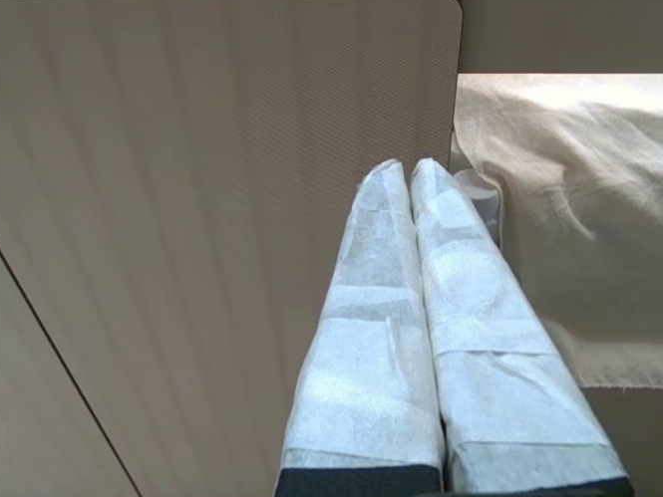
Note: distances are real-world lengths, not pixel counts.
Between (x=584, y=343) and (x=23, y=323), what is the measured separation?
624 millimetres

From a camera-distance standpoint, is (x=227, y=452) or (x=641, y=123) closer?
(x=641, y=123)

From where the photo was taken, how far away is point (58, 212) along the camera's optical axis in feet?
1.907

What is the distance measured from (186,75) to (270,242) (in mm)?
181

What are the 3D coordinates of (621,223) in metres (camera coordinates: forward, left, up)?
(0.716, -0.324, 0.028)

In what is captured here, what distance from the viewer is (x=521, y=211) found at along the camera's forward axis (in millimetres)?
708

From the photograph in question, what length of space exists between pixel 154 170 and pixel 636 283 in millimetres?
549

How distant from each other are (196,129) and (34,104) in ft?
0.402

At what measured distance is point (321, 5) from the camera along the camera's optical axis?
42.5 cm

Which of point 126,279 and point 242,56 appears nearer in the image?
point 242,56

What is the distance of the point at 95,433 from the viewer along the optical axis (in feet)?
2.889

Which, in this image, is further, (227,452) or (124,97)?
(227,452)

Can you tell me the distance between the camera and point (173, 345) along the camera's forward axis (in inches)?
28.36

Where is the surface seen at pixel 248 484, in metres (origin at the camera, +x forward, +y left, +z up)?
(0.959, 0.119, -0.340)

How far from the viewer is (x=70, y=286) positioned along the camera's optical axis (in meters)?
0.657

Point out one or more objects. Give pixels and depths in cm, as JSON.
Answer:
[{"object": "cabinet panel", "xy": [162, 231], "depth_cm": 59.2}]

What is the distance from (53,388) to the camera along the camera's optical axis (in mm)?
801

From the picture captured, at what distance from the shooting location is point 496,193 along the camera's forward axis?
69.7cm
